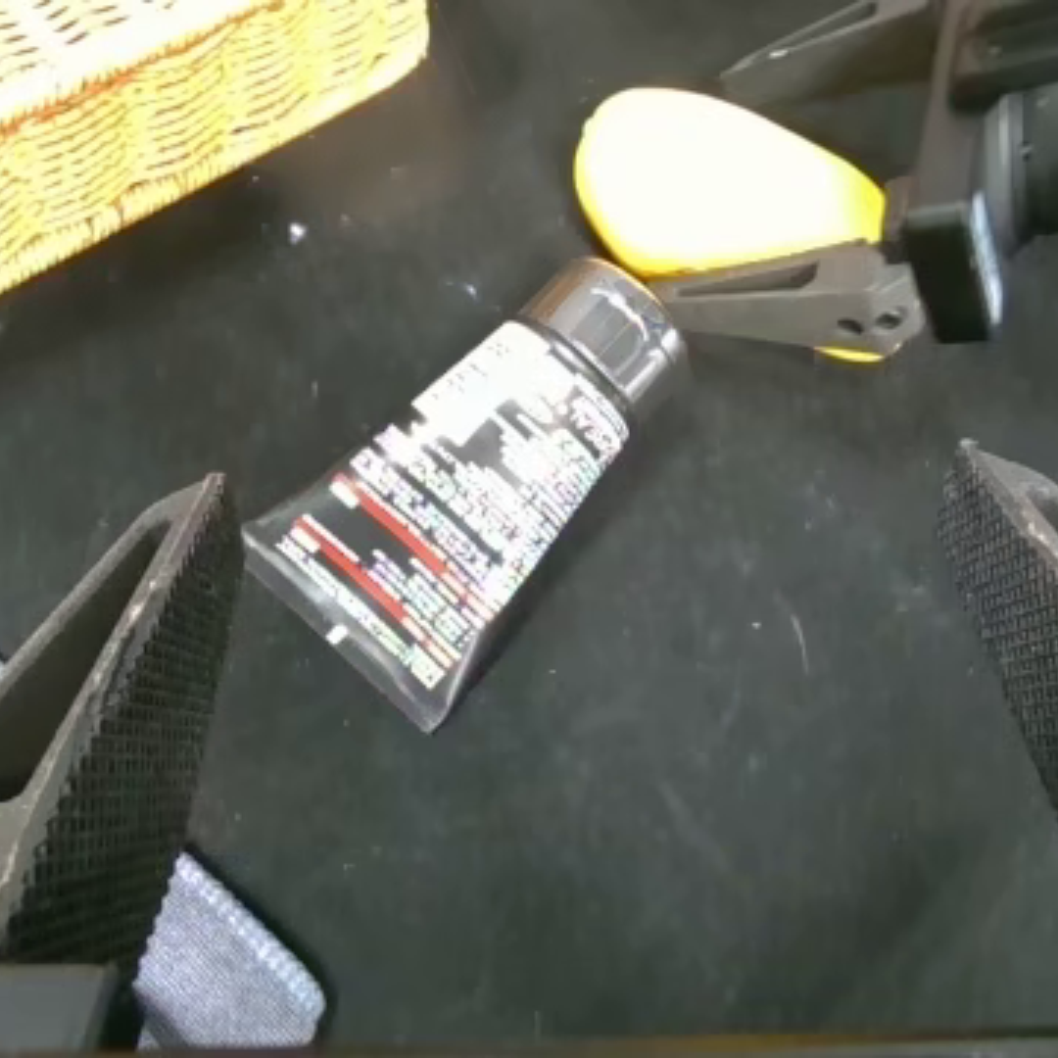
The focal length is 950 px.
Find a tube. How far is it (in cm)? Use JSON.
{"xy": [398, 553], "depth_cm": 25.8}
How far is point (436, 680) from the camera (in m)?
0.257
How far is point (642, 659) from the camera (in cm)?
27.8
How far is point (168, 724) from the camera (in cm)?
9.4
